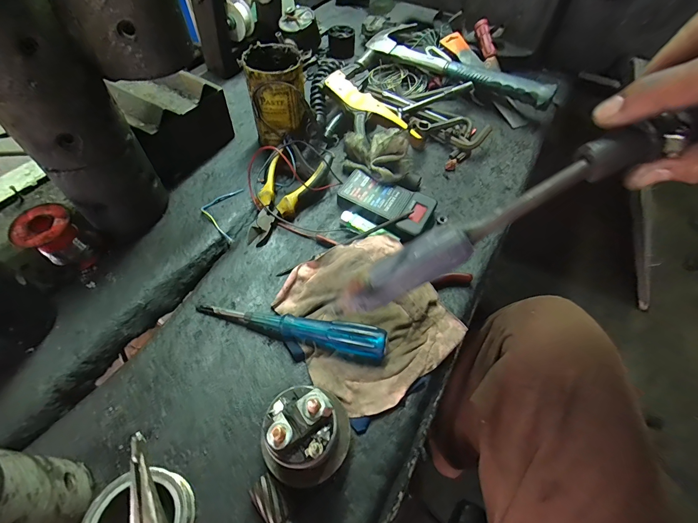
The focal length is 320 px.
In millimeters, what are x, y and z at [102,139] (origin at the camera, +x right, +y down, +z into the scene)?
(-229, -114, 300)

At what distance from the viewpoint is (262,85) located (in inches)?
15.33

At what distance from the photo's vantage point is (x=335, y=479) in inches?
10.46

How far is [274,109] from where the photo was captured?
417mm

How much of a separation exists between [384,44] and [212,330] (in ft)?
1.895

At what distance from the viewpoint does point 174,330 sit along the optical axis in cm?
32.5

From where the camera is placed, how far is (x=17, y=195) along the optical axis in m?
0.386

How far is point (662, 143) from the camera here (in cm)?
15.7

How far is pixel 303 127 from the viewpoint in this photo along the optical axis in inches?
17.35

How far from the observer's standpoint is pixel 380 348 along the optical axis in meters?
0.300

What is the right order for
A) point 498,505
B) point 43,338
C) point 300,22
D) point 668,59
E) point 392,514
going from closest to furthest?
point 668,59
point 392,514
point 43,338
point 498,505
point 300,22

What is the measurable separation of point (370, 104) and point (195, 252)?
31.4 centimetres

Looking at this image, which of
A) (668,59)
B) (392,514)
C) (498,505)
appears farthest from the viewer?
(498,505)

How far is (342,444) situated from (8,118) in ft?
1.235

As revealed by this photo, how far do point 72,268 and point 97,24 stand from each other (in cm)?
23.5

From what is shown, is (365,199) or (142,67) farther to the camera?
(365,199)

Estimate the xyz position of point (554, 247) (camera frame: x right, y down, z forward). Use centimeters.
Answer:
(79.2, -5.2, 124.7)

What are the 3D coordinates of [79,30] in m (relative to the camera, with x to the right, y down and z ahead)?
(-0.215, -0.184, 0.257)

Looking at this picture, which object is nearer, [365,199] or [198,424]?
[198,424]

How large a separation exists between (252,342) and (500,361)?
0.252 m

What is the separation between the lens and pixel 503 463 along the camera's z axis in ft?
1.150

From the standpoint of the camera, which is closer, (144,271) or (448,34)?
(144,271)

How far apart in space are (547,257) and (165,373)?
4.600 ft
